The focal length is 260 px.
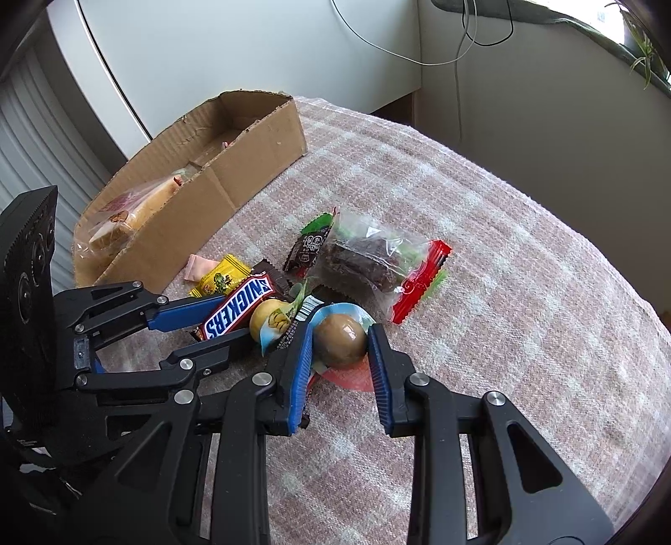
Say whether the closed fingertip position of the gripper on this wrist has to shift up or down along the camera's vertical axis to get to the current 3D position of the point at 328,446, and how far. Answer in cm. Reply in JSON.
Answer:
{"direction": "down", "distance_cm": 6.4}

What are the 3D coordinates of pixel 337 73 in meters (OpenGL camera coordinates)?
(0.001, 0.352, -0.380)

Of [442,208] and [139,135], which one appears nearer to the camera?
[442,208]

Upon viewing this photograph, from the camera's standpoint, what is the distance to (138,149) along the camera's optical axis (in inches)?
9.22

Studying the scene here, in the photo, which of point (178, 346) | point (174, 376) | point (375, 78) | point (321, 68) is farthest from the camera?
point (375, 78)

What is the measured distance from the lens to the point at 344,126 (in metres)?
0.26

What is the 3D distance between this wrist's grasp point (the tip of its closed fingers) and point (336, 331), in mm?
17

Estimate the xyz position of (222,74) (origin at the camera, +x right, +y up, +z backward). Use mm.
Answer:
(-158, 262, -257)

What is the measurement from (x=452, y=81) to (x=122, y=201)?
0.68 meters

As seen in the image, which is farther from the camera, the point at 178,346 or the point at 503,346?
the point at 178,346

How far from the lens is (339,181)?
8.47 inches

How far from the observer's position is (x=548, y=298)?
0.13 metres

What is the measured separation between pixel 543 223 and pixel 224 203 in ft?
0.88

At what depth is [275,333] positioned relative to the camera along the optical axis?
0.418ft

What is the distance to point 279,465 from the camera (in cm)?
11.2

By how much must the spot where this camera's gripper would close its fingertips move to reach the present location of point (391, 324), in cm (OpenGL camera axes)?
(3.1, 0.1, -1.9)

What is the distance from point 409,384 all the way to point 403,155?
0.20 meters

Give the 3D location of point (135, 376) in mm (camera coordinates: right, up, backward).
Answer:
(-96, -53, -86)

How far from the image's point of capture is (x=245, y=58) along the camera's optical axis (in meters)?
0.26

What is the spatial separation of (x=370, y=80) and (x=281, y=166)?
379 mm

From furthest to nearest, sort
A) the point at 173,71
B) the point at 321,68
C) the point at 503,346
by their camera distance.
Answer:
the point at 321,68 → the point at 173,71 → the point at 503,346

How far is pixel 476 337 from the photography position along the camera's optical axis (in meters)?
0.13

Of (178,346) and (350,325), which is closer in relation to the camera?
(350,325)

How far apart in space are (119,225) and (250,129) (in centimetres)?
12.7

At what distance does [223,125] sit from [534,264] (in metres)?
0.39

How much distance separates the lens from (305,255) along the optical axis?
15.7 centimetres

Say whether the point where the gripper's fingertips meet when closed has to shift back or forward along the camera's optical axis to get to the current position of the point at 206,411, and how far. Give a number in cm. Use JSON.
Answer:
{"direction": "back", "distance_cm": 6.5}
